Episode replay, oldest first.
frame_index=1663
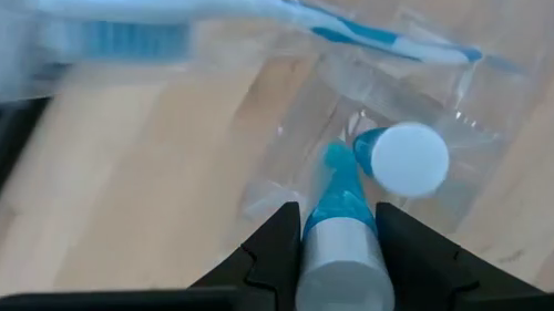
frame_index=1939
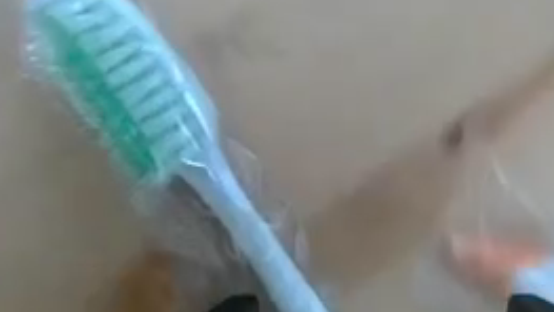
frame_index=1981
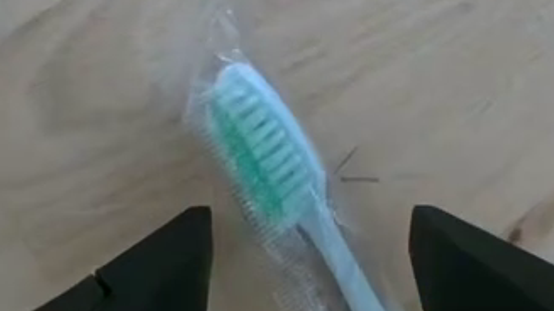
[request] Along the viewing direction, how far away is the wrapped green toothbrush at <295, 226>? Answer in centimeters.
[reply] 11.3 cm
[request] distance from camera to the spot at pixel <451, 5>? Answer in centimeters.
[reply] 11.7 cm
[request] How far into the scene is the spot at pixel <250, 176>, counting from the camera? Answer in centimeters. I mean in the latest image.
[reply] 11.0 cm
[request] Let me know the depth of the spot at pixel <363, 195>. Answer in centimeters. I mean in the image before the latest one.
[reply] 11.1 cm
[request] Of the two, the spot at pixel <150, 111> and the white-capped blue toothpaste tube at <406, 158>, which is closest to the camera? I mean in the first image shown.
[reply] the white-capped blue toothpaste tube at <406, 158>
